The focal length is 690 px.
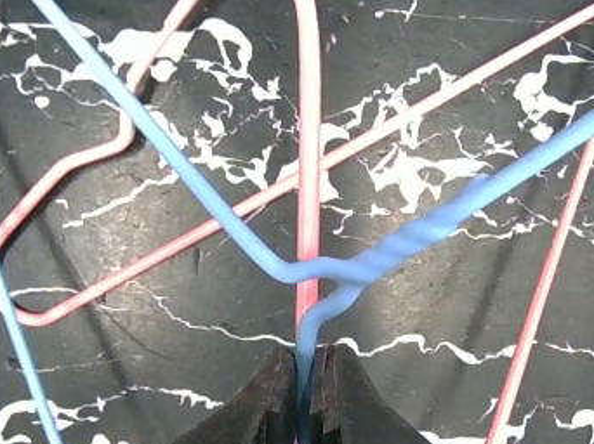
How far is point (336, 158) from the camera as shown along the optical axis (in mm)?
241

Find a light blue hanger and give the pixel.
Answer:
(379, 259)

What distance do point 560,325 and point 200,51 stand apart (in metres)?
0.159

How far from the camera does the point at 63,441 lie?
0.248 m

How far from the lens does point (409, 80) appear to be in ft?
0.786

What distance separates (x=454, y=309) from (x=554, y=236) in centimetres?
4.4

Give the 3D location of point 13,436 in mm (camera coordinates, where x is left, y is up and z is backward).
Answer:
(103, -78, -249)

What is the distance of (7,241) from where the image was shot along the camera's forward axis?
0.813ft

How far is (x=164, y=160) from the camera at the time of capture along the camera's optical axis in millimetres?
244

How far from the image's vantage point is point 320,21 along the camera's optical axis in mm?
241

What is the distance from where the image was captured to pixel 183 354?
0.804 ft

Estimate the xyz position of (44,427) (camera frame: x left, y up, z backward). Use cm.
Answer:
(9.1, -7.5, -24.8)

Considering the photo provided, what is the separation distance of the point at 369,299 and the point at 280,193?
49 mm

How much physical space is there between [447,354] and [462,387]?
1.4 cm

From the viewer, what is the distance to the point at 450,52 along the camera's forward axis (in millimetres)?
239
